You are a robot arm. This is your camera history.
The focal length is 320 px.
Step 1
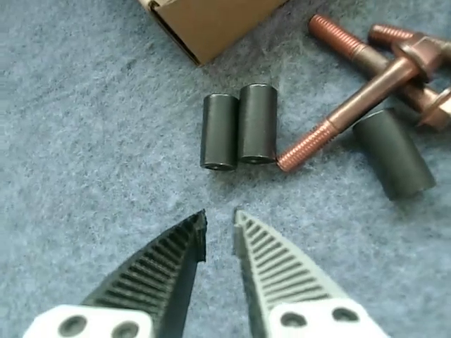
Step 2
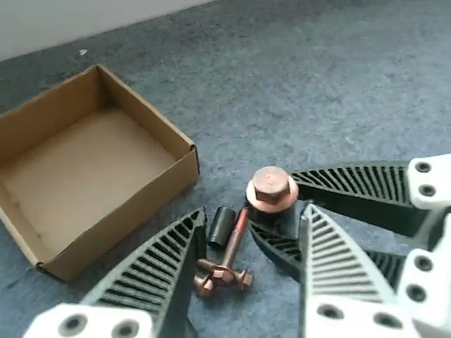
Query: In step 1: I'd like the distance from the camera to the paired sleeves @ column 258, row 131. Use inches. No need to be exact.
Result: 6
